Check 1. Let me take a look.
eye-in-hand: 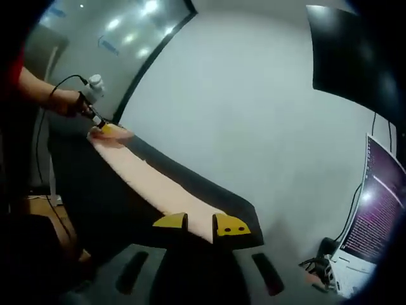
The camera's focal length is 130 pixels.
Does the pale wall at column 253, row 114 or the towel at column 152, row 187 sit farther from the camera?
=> The pale wall
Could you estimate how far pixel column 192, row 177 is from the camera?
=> Roughly 64.8 cm
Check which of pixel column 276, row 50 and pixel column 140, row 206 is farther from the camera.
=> Pixel column 276, row 50
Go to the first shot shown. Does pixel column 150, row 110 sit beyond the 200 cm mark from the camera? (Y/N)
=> N
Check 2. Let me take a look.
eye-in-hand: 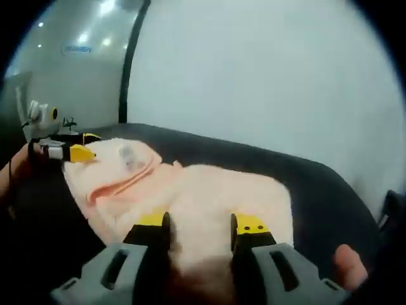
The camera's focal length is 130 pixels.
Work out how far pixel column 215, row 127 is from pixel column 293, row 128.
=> Roughly 33.5 cm
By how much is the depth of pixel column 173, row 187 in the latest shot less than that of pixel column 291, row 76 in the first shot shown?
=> 49.9 cm
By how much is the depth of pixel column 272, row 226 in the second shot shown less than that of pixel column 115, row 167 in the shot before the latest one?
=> 20.7 cm
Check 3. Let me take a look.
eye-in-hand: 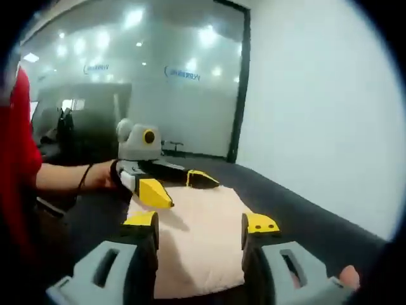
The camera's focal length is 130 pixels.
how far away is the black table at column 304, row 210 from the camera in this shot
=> Roughly 29.0 cm
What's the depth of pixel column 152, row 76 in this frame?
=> Roughly 73.6 cm
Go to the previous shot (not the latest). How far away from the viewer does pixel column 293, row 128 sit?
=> Roughly 42.5 cm
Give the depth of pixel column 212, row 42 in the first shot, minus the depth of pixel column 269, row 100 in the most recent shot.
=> 18.7 cm
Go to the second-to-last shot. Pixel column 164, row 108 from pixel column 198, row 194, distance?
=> Roughly 64.6 cm
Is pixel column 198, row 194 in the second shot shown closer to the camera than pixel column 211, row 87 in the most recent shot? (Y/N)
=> Y
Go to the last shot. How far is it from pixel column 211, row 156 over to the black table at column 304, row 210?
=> Roughly 71.8 cm
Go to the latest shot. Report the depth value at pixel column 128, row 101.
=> Roughly 73.3 cm
